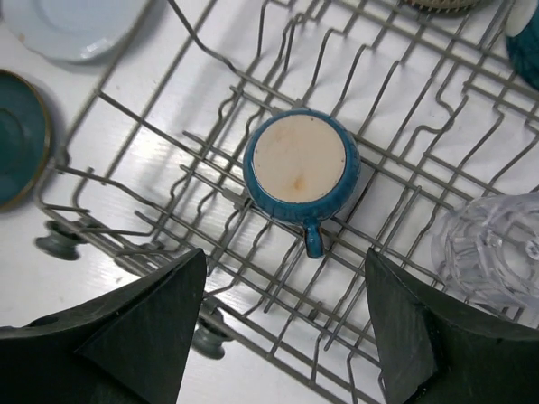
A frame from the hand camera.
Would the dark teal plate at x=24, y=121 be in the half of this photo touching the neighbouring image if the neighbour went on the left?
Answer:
yes
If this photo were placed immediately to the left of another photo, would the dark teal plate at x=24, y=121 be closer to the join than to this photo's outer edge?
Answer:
no
